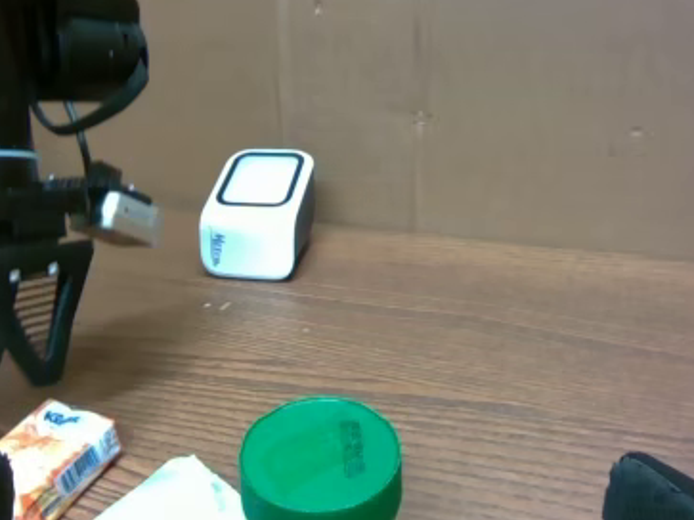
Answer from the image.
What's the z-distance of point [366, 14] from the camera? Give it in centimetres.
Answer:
58.4 cm.
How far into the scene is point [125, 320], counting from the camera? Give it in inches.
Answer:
19.9 in.
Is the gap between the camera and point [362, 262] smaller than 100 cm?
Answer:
Yes.
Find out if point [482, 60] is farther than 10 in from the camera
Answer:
Yes.
